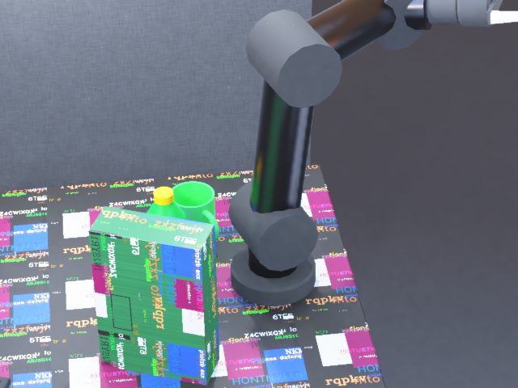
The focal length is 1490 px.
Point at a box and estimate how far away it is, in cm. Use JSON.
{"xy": [155, 294], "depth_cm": 205.5}
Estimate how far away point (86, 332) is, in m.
2.226
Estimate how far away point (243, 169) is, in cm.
277.4
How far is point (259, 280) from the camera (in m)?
2.267
